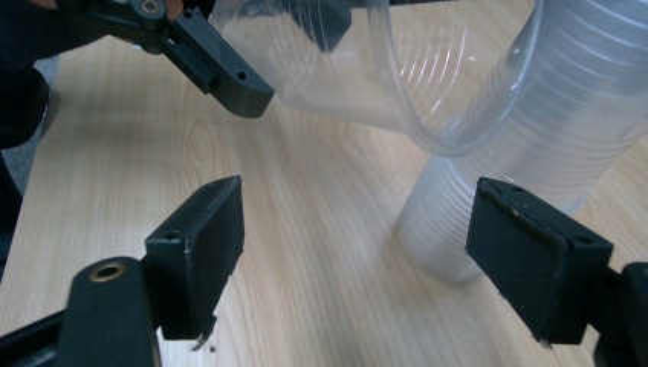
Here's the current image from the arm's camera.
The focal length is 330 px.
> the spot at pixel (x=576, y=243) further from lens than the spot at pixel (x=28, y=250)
No.
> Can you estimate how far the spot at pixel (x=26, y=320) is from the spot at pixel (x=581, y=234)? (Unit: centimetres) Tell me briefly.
I'd say 26.1 centimetres.
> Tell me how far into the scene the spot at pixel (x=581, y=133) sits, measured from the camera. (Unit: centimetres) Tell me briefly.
Roughly 11.4 centimetres from the viewpoint.
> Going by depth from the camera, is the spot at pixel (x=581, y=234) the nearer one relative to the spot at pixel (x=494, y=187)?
Yes.
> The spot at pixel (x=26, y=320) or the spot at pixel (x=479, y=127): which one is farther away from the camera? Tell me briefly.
Looks like the spot at pixel (x=26, y=320).
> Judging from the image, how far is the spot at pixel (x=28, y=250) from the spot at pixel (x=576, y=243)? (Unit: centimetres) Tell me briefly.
Approximately 28.1 centimetres.
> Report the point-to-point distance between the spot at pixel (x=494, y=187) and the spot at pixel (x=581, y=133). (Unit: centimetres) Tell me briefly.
Around 5.1 centimetres, point to point.
